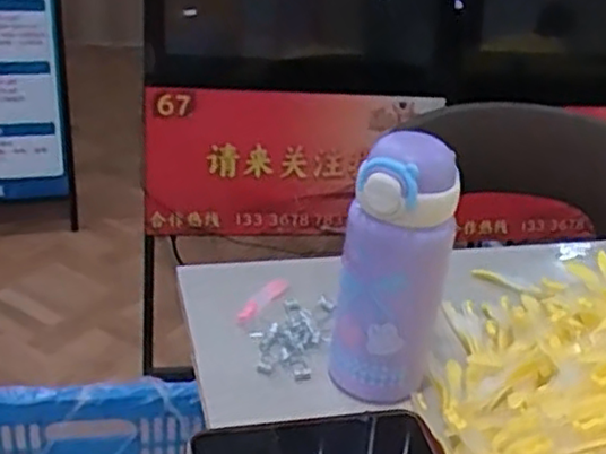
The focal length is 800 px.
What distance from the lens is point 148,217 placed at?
60.33 inches

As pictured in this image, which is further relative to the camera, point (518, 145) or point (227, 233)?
point (227, 233)

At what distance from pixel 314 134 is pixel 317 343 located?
90.4cm

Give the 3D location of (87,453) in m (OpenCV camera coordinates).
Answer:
(-0.297, 0.313, 1.112)

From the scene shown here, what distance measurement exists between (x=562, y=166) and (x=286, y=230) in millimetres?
588

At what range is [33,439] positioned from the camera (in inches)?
42.83

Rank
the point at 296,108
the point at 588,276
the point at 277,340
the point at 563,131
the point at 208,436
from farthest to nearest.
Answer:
1. the point at 296,108
2. the point at 563,131
3. the point at 588,276
4. the point at 277,340
5. the point at 208,436

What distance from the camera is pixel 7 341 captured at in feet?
5.688

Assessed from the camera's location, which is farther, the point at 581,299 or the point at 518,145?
the point at 518,145

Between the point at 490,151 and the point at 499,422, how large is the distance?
26.89 inches

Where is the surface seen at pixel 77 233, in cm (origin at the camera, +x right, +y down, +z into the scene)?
(-56.8, 1.6, 203.2)

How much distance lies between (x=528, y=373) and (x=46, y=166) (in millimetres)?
1668

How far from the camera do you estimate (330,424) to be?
1.854ft

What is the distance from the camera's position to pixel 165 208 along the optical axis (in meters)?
1.545

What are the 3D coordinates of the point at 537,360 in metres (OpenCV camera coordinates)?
(0.177, 0.101, 0.598)

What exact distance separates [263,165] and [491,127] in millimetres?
541

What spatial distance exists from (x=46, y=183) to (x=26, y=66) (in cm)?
29.5

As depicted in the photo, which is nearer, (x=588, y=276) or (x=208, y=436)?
(x=208, y=436)

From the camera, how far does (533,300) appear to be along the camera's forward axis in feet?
2.367

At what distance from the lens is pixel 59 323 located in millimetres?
1806

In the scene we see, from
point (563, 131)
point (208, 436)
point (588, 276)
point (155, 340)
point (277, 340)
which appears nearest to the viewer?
point (208, 436)

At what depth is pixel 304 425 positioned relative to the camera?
0.560 m

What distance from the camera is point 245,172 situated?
155.9 cm
